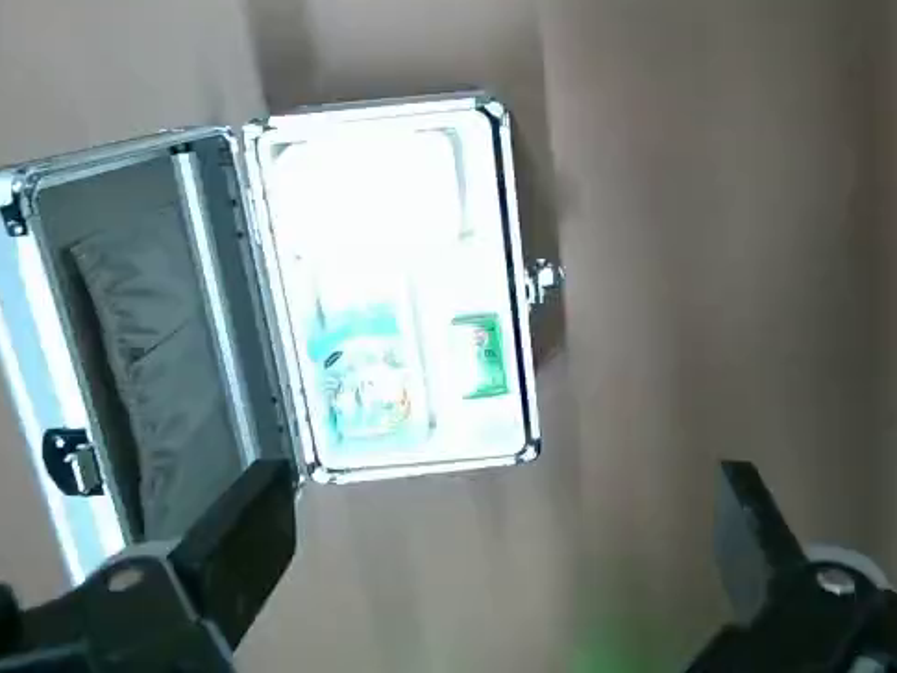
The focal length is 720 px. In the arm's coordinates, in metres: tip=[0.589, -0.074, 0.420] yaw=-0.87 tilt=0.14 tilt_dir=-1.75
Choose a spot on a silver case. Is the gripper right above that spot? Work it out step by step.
Silver case: pixel (394, 285)
Where the gripper would land: (499, 208)
Gap right in the image ≈ -0.073 m
Gap up in the image ≈ -0.057 m
Image right, in the arm's axes = (cos(yaw), sin(yaw)) = (cos(-0.87), sin(-0.87)) = (0.645, -0.764)
Image up, in the arm's axes = (-sin(yaw), cos(yaw)) = (0.764, 0.645)
Move = gap right * image right + gap up * image up = -0.073 * (0.645, -0.764) + (-0.057) * (0.764, 0.645) = (-0.091, 0.019) m
New position = tip + move = (0.589, -0.074) + (-0.091, 0.019) = (0.498, -0.055) m
Distance to move = sqrt((-0.091)^2 + 0.019^2) = 0.093 m
Lined up (within 0.02 m)? 0.093 >= 0.02, so no
